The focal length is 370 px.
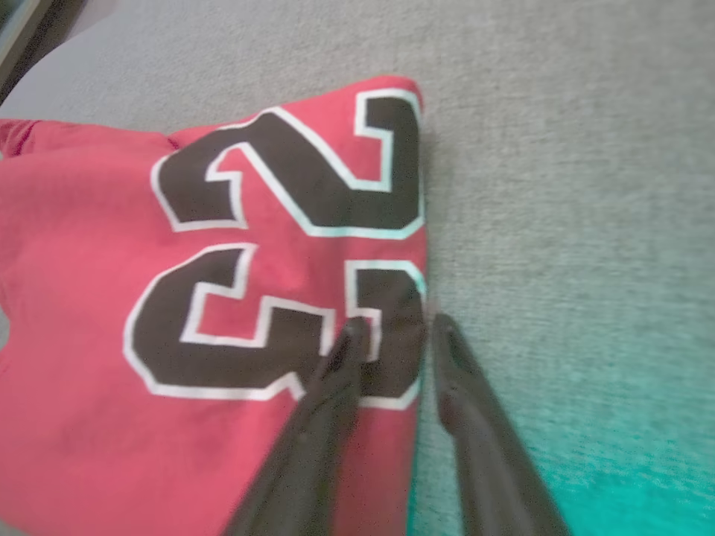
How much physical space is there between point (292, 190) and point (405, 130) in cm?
3.0

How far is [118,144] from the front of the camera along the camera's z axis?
0.445 ft

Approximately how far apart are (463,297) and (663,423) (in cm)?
4.9

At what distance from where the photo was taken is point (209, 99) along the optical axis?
184 mm

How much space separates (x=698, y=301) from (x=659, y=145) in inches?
1.49

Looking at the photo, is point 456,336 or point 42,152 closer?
point 456,336

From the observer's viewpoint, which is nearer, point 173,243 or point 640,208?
point 640,208

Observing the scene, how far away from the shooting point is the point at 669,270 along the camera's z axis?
0.234ft

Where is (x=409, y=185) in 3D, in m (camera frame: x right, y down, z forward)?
(0.012, -0.019, 0.088)

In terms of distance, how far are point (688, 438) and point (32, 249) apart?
0.654 feet

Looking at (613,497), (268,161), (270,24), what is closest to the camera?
(613,497)

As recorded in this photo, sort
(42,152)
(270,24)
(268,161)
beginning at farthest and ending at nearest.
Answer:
(270,24)
(42,152)
(268,161)

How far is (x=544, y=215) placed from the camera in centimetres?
8.8

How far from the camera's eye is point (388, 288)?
0.282 feet

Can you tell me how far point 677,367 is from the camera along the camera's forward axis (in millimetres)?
66

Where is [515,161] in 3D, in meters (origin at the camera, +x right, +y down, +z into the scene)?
(0.042, -0.029, 0.096)

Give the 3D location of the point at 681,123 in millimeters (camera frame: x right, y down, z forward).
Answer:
(75, -34, 79)

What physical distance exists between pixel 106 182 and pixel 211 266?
56 mm

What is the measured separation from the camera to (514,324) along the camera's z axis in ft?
0.274

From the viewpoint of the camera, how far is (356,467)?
7.8 cm

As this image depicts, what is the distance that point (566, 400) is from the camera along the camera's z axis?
7.3cm

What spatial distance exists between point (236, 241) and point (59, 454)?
8.1 cm

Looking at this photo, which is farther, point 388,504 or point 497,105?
point 497,105
